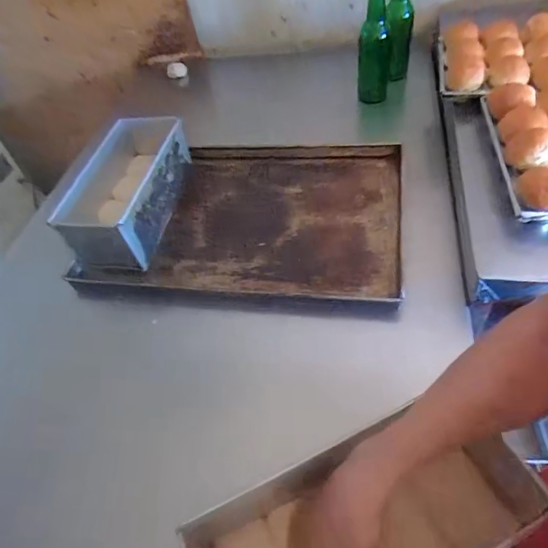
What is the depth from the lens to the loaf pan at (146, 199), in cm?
88.9
